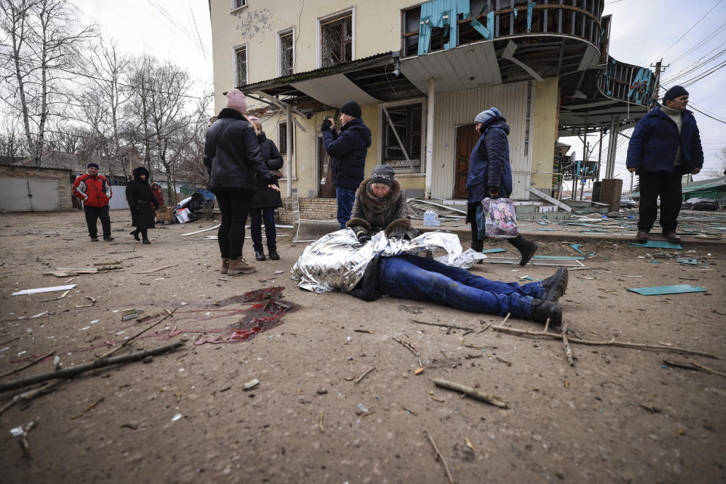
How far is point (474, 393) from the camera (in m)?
1.243
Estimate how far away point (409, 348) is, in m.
1.625
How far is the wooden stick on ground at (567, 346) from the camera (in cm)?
155.7
